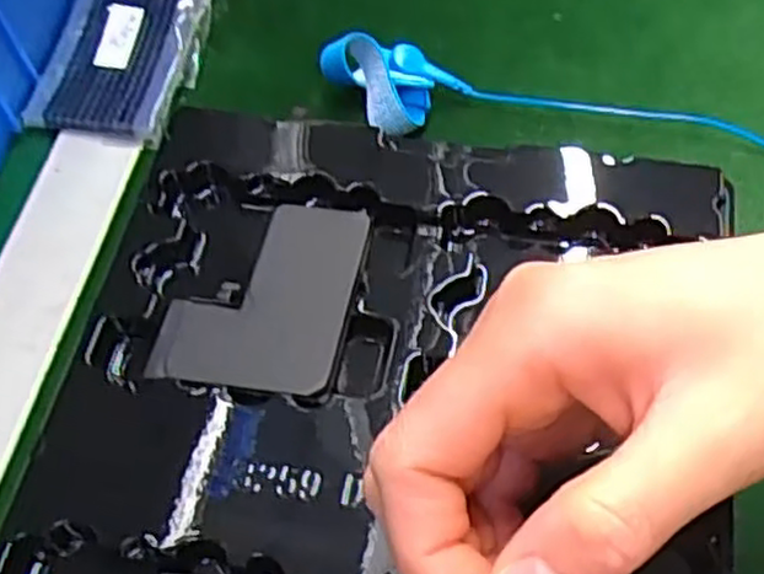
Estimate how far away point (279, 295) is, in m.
0.298
